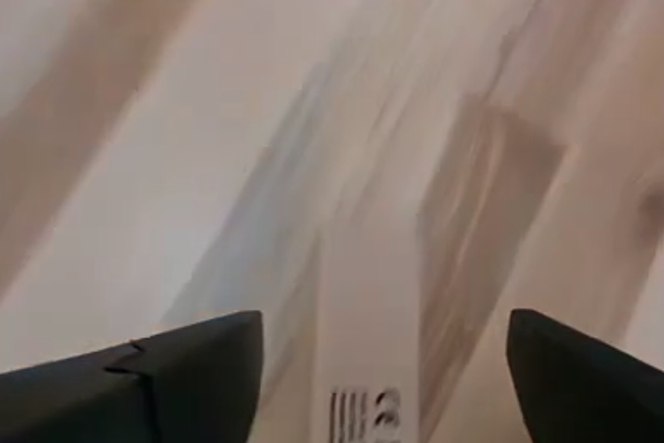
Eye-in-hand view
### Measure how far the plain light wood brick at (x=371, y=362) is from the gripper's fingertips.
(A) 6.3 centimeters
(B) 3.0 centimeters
A

